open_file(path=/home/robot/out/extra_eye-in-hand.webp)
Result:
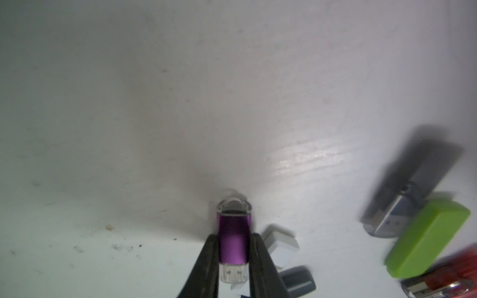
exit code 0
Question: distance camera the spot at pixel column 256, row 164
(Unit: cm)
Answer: That's 7.8 cm.

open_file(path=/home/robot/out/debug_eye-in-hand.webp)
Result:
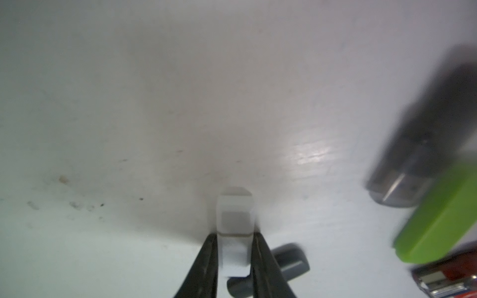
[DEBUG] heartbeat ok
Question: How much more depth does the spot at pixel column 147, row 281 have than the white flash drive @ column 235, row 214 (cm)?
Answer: The spot at pixel column 147, row 281 is 3.1 cm farther back.

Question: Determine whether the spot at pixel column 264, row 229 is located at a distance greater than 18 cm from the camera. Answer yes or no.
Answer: No.

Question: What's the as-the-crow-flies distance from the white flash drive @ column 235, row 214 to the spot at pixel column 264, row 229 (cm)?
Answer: The distance is about 2.0 cm.

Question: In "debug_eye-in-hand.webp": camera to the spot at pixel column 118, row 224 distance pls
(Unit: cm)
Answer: Approximately 9.1 cm.

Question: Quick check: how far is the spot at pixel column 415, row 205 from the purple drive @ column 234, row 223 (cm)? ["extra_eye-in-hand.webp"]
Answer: Somewhere around 8.9 cm.

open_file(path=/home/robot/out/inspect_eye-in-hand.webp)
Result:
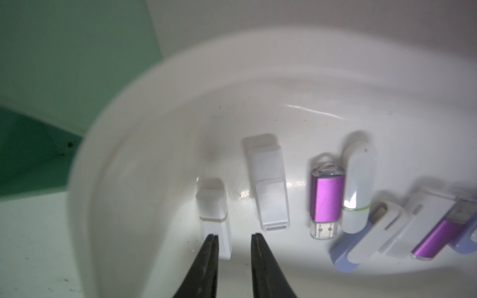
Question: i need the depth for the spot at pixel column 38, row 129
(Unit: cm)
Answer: The camera is 9.7 cm from the spot at pixel column 38, row 129.

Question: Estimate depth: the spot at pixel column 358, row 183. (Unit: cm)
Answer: Looks like 9.8 cm.

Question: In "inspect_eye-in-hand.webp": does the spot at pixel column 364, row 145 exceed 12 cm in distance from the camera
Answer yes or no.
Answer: No.

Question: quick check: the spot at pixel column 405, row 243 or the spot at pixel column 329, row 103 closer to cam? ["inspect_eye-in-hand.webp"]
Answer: The spot at pixel column 329, row 103, I think.

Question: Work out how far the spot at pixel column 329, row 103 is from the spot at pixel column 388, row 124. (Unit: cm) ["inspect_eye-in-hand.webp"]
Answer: 3.3 cm or so.

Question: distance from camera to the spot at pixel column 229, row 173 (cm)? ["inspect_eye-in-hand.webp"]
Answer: 10.8 cm or so.

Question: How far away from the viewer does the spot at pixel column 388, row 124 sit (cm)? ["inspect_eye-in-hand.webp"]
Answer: Roughly 8.6 cm.

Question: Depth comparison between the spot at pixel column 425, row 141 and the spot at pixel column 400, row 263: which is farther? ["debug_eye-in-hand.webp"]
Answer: Probably the spot at pixel column 400, row 263.

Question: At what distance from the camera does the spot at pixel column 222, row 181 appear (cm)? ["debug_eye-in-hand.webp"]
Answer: I'd say 7.8 cm.

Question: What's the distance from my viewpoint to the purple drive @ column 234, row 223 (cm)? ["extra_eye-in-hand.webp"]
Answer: Around 8.4 cm.

